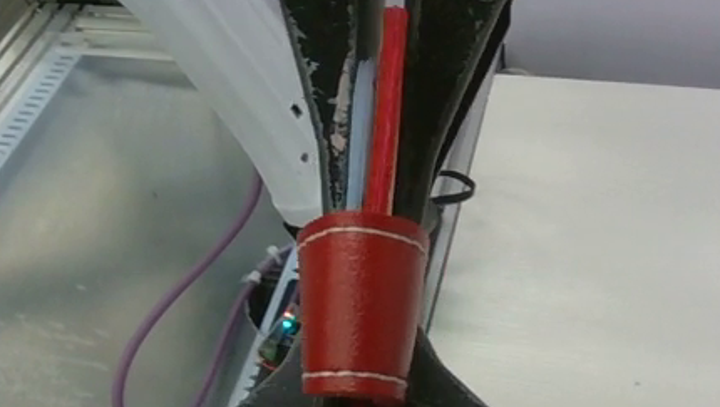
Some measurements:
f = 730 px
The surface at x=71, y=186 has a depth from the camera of 70.7 cm.
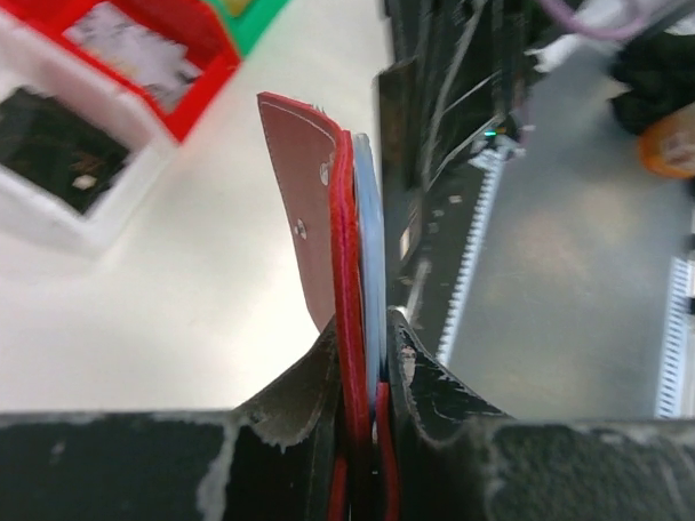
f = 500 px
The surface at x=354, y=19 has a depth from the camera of 61.9 cm.
